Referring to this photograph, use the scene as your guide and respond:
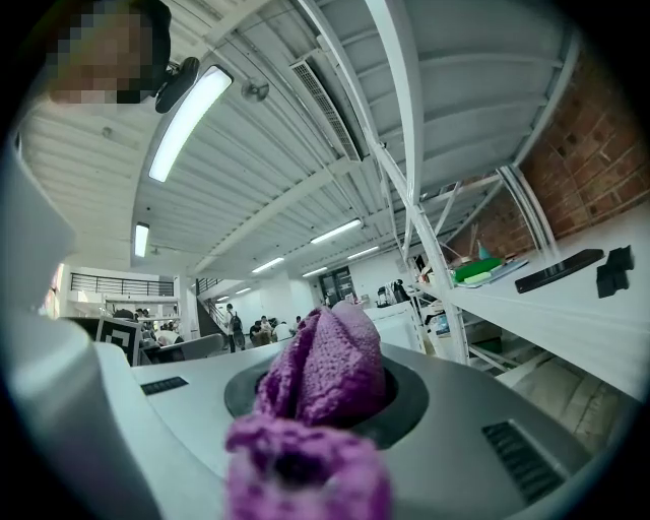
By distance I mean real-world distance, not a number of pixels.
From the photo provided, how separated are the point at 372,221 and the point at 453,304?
12.430ft

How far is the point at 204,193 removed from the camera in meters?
1.773

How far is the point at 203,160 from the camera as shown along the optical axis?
1328 millimetres

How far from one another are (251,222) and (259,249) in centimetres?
156.3

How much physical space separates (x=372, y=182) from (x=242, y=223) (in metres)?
2.629

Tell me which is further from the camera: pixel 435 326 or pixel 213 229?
pixel 213 229

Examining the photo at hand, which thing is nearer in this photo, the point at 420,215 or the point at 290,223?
the point at 420,215

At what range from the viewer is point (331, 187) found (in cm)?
249.6

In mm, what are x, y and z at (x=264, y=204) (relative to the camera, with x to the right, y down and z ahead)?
(-1123, -990, 2441)

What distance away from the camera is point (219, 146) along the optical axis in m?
1.260

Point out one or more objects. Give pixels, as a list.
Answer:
- cloth (330, 371)

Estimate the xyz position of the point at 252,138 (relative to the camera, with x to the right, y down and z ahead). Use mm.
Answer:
(-862, -1380, 1329)

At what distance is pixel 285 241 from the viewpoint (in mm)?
4022

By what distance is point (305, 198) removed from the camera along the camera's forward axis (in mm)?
2612

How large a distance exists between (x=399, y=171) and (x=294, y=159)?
1679 mm

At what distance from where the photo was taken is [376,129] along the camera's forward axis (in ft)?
2.050

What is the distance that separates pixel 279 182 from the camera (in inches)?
82.29

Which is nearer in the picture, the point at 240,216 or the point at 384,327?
the point at 384,327
